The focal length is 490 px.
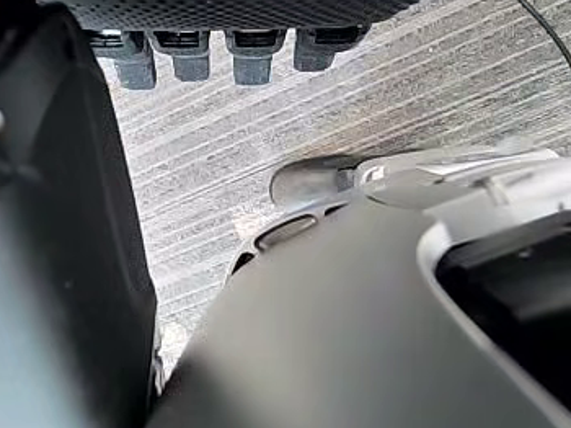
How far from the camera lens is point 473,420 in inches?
2.44

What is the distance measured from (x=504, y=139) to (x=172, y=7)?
61.6 cm

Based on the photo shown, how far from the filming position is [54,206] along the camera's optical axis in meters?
0.049

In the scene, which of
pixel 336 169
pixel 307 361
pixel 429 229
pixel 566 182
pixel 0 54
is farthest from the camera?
pixel 336 169

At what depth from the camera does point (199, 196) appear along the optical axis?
64.7cm

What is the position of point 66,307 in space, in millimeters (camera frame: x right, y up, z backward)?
(-24, -10, -53)

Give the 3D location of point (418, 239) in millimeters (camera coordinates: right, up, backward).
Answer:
(26, -5, -104)

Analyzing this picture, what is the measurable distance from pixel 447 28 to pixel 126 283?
628mm

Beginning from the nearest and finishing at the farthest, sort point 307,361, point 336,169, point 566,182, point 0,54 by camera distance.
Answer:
point 0,54
point 307,361
point 566,182
point 336,169

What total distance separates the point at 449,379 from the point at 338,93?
57.9 centimetres

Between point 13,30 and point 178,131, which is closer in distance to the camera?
point 13,30

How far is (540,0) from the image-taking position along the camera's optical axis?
588mm

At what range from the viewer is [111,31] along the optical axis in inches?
3.61

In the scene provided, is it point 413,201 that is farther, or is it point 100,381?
point 413,201

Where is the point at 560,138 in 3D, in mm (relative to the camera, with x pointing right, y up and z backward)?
(319, 91, -627)

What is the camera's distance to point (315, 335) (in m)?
0.080

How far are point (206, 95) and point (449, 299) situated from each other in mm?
575

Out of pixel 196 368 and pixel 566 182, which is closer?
pixel 196 368

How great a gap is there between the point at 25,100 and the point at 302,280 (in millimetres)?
62

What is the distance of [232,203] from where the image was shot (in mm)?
647

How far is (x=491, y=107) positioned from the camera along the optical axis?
0.625 meters

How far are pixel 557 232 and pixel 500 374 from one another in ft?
0.119

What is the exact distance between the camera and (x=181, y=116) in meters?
0.626
